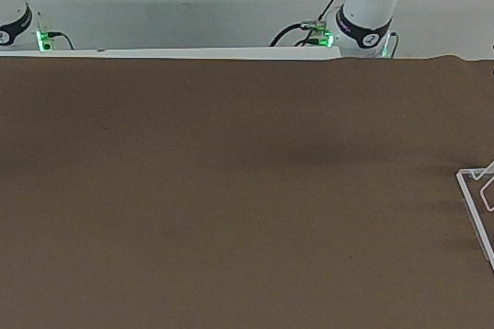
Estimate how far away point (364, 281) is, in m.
0.942
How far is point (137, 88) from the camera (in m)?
1.192
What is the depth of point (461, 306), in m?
0.919
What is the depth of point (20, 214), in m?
1.010
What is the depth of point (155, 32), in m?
1.992
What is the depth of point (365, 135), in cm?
112.0
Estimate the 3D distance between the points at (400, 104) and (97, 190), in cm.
64.7
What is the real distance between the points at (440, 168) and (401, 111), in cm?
14.9
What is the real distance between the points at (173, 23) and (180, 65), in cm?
77.1
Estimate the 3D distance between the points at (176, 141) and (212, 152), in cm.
7.4
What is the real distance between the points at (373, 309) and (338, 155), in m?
0.313
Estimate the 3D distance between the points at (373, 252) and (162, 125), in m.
0.463
